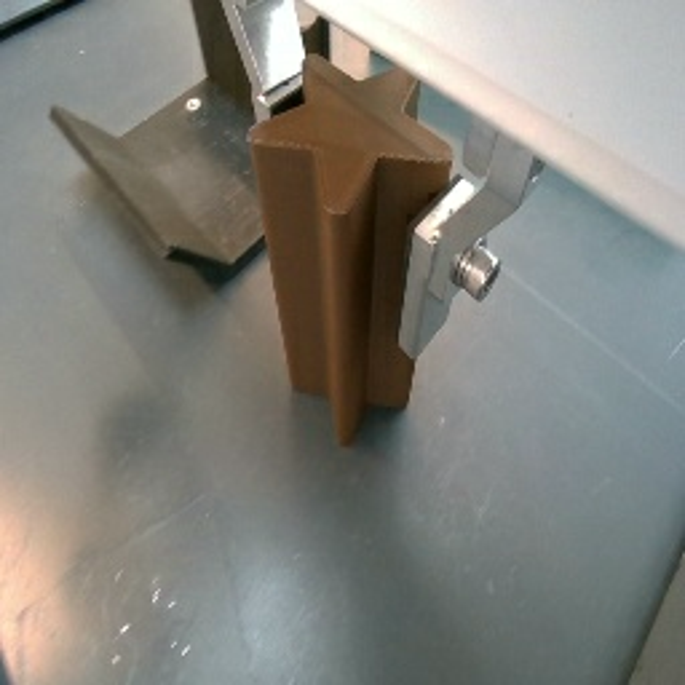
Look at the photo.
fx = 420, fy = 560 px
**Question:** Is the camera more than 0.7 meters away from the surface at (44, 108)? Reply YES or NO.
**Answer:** NO

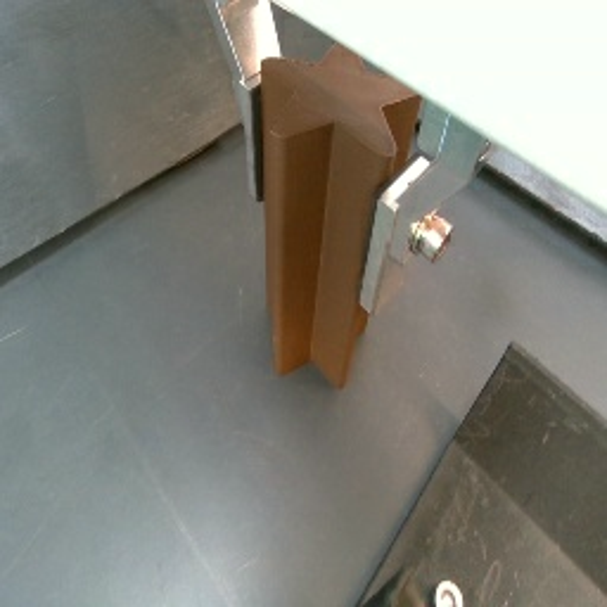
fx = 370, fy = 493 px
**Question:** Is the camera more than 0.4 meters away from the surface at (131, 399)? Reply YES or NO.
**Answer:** NO

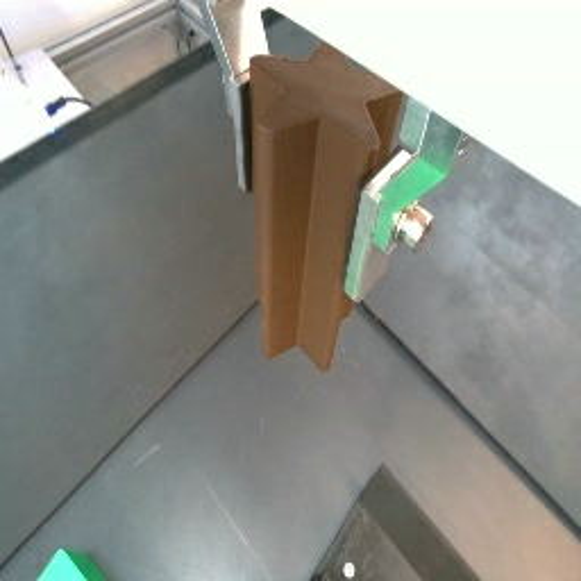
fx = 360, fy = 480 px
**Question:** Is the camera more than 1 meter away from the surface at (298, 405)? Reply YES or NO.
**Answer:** NO

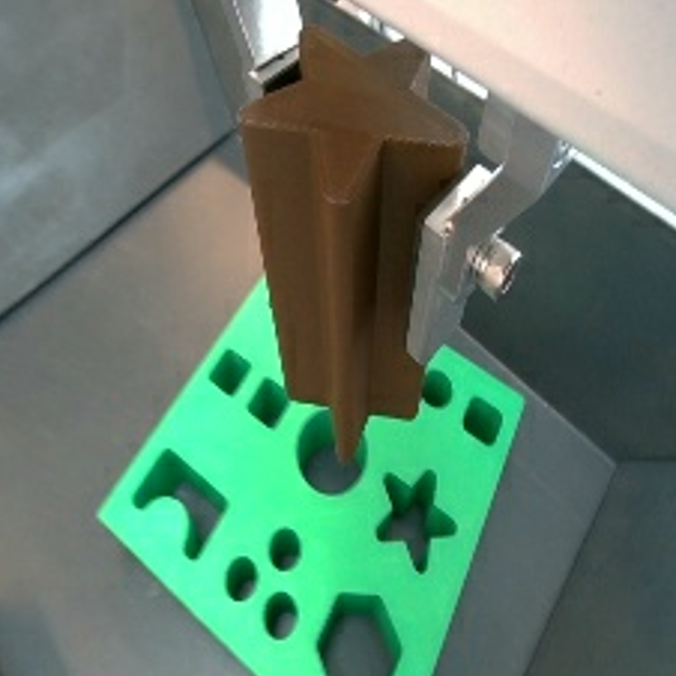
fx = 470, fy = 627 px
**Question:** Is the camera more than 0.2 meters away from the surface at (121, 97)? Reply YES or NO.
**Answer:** YES

